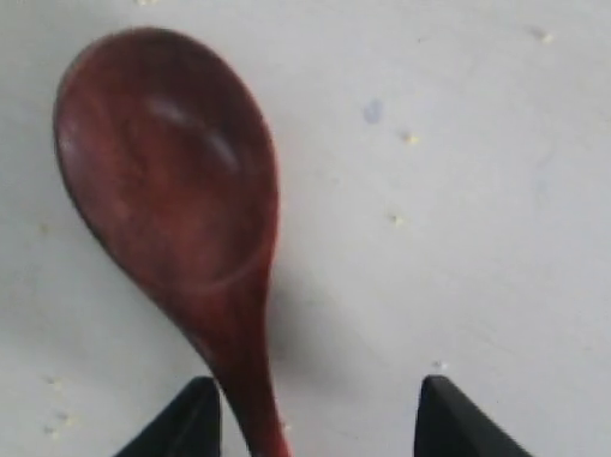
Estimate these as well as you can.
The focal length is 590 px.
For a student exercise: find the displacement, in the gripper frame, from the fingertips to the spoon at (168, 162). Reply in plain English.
Shift 1.1in to the left, 2.0in up and 0.4in forward.
